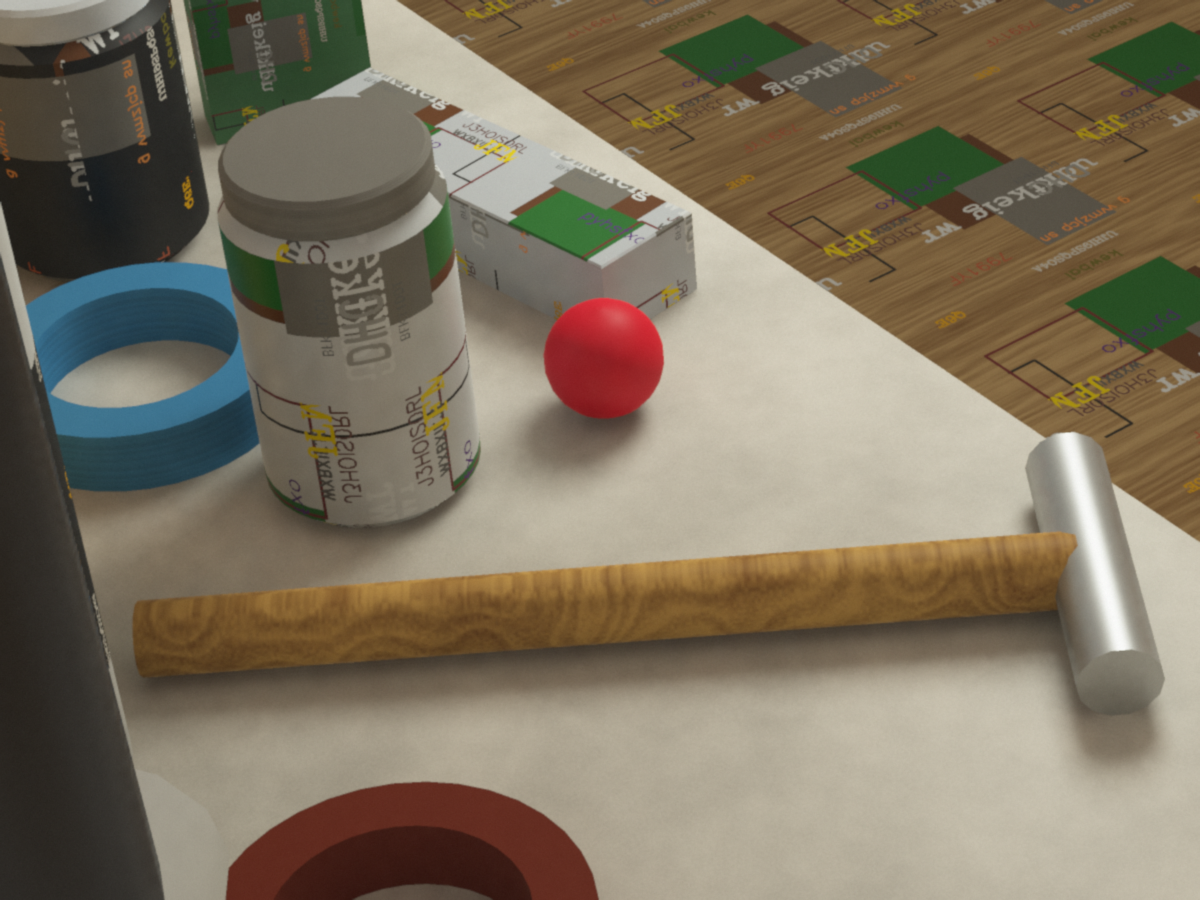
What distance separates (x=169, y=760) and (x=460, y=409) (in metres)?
0.161

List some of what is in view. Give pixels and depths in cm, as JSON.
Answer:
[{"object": "hammer", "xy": [715, 598], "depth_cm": 89.5}]

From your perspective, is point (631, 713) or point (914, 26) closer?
point (631, 713)

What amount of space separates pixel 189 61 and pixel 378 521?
36.3 centimetres

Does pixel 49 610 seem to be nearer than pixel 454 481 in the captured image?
Yes

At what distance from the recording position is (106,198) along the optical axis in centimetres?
108.3

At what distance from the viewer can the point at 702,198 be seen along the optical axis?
2374mm

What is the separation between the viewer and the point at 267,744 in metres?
0.888

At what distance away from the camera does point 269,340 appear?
92.8 centimetres

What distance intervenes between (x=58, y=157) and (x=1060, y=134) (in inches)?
58.14

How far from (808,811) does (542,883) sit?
93mm

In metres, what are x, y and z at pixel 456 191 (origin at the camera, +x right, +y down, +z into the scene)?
(-0.055, -0.098, 1.076)

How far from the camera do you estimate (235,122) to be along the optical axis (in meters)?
1.184

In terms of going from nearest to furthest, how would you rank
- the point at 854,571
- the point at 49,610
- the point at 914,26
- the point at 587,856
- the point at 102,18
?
the point at 49,610 < the point at 587,856 < the point at 854,571 < the point at 102,18 < the point at 914,26

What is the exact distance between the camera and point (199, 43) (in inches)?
45.63

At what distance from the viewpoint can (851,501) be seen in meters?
0.962

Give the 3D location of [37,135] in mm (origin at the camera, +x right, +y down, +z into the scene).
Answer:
(-212, -118, 1065)

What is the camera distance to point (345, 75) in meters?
1.187
